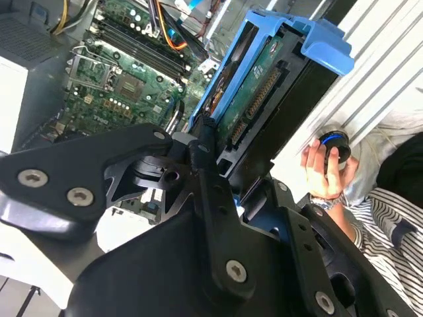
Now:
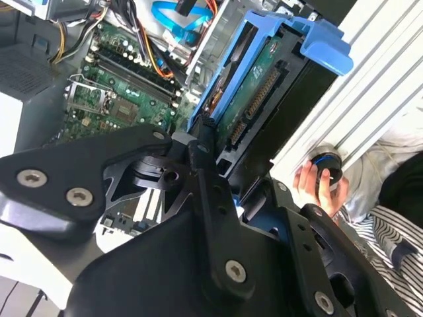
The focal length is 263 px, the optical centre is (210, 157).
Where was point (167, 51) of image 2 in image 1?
[179, 20]
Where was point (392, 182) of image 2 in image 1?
[390, 164]
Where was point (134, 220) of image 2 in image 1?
[142, 201]
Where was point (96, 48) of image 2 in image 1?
[102, 17]
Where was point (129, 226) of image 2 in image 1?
[138, 207]
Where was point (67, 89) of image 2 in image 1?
[69, 62]
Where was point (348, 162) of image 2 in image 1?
[354, 140]
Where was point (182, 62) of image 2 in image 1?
[196, 31]
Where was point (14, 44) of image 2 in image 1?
[10, 12]
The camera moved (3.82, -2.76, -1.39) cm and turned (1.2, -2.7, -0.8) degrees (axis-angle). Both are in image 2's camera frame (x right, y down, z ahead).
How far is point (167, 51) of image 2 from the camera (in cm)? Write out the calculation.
Same point in image 1: (179, 20)
Lens distortion: small
Without the rotation = (179, 20) rotated by (-1.2, 2.7, 0.8) degrees = (194, 27)
Shift in x = 194 - 167 = 27 px
Pixels from centre = 194 - 210 = -16 px
Depth = (focal length * move right - pixels from centre * move ahead) / shift = (263 * 3.82 - (-16) * (-1.39)) / 27 = (1004.66 - 22.24) / 27 = 982.42 / 27 = 36.4 cm
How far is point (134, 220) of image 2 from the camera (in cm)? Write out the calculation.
Same point in image 1: (142, 201)
Lens distortion: small
Without the rotation = (142, 201) rotated by (-1.2, 2.7, 0.8) degrees = (154, 205)
Shift in x = 154 - 134 = 20 px
Pixels from centre = 154 - 210 = -56 px
Depth = (focal length * move right - pixels from centre * move ahead) / shift = (263 * 3.82 - (-56) * (-1.39)) / 20 = (1004.66 - 77.84) / 20 = 926.82 / 20 = 46.3 cm
